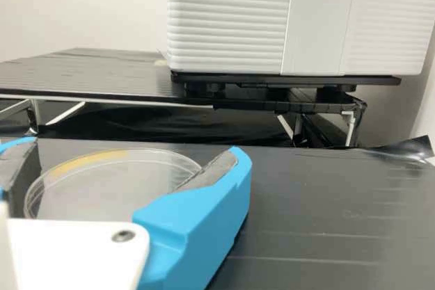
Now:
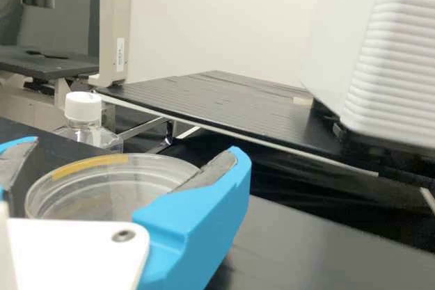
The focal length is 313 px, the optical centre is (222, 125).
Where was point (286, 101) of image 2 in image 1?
[148, 65]
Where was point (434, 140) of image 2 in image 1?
[237, 65]
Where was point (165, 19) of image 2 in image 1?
[19, 3]
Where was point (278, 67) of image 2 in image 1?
[153, 38]
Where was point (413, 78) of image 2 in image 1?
[206, 15]
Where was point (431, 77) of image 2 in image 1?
[220, 12]
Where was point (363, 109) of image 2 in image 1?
[176, 49]
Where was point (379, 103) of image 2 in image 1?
[186, 42]
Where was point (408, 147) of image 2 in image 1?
[222, 75]
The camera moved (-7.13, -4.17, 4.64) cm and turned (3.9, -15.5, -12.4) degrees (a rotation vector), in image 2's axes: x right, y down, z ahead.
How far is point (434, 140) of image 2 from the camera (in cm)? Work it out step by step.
Match in image 1: (237, 65)
Lens distortion: small
Without the rotation = (237, 65) rotated by (-3.9, 15.5, 12.4) degrees = (335, 98)
Shift in x = 335 - 434 = -99 px
Pixels from centre = 335 - 222 = 113 px
Depth = (focal length · move right - pixels from centre · move ahead) / shift = (313 · (-7.13) - 113 · 4.64) / (-99) = (-2231.69 - 524.32) / (-99) = -2756.01 / (-99) = 27.8 cm
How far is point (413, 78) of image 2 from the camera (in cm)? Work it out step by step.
Match in image 1: (206, 15)
Lens distortion: small
Without the rotation = (206, 15) rotated by (-3.9, 15.5, 12.4) degrees = (313, 44)
Shift in x = 313 - 413 = -100 px
Pixels from centre = 313 - 222 = 91 px
Depth = (focal length · move right - pixels from centre · move ahead) / shift = (313 · (-7.13) - 91 · 4.64) / (-100) = (-2231.69 - 422.24) / (-100) = -2653.93 / (-100) = 26.5 cm
